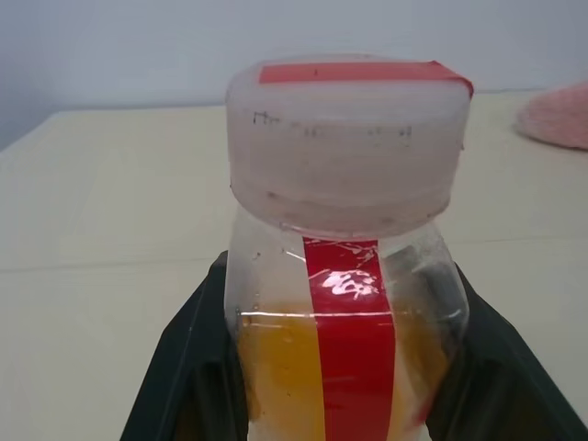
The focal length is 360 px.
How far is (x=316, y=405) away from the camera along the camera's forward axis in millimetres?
63

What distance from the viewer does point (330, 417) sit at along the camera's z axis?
0.064 metres

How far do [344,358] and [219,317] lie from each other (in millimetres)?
24

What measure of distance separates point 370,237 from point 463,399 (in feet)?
0.110

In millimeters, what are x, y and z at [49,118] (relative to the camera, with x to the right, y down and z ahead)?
(-321, -137, 467)

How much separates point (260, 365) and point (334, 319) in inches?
0.66

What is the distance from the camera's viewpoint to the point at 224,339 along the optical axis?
0.204ft

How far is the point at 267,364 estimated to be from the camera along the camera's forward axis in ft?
0.206

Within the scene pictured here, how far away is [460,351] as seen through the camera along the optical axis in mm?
64

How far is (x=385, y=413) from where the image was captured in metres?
0.063

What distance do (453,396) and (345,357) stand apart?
2.3cm

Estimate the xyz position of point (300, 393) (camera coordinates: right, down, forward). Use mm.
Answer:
(1, 30, 63)

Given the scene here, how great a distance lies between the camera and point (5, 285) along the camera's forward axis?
22.1 centimetres

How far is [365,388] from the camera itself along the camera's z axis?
61 mm

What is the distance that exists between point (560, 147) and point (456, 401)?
40.3 centimetres

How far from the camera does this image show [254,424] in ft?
0.231

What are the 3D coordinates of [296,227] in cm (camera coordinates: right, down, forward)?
(0.0, 0.1, 6.2)
